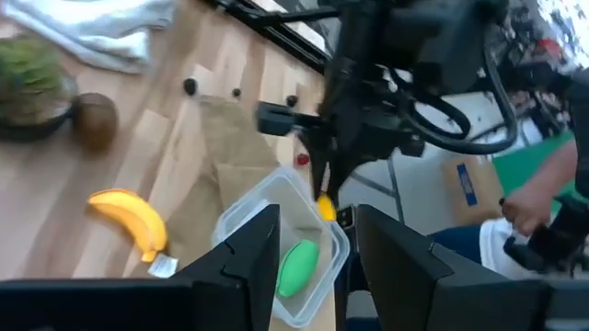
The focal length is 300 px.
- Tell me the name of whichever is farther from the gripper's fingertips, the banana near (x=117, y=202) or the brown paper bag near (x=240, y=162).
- The brown paper bag.
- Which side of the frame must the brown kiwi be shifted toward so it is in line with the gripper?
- Right.
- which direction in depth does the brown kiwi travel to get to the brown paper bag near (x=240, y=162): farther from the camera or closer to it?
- Farther.
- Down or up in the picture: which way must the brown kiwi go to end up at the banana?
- Down.
